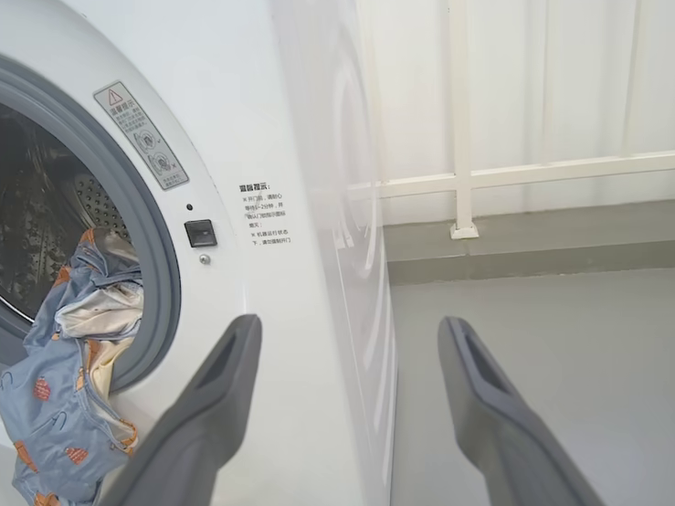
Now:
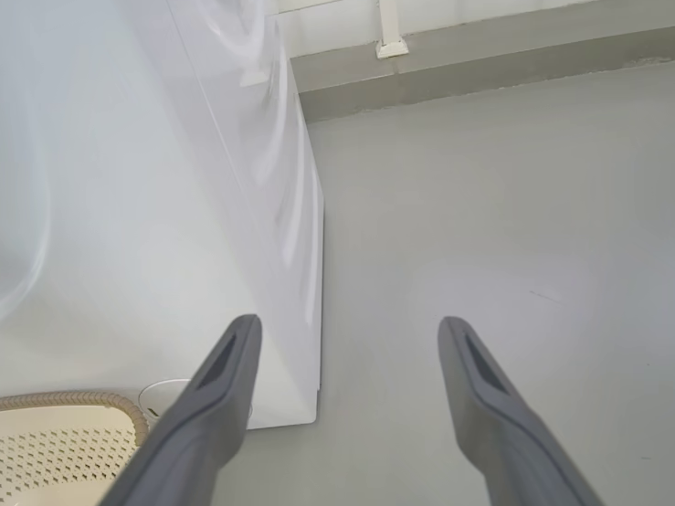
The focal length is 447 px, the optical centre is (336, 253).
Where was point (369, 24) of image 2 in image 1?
[445, 208]
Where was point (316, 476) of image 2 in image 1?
out of view
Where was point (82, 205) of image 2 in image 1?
[256, 386]
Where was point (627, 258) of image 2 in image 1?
out of view
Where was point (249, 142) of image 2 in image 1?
[363, 340]
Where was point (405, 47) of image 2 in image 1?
[475, 231]
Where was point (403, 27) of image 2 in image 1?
[475, 215]
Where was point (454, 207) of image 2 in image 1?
[516, 386]
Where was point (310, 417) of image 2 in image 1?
out of view
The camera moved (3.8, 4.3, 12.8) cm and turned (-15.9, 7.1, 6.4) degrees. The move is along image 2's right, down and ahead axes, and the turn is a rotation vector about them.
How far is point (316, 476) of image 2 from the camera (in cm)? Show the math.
In image 1: out of view, so can't triangulate
Depth by eye: about 41.7 cm
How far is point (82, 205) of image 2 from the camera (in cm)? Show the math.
In image 1: (256, 386)
Lens distortion: small
Without the rotation = (256, 386) rotated by (15.9, -7.1, -6.4) degrees = (210, 271)
Parallax in x = 210 - 82 = 128 px
Pixels from centre = 210 - 336 = -126 px
Depth = (focal length * move right - pixels from centre * move ahead) / parallax = (447 * 3.8 - (-126) * 12.8) / 128 = (1698.6 - (-1612.8)) / 128 = 3311.4 / 128 = 25.9 cm
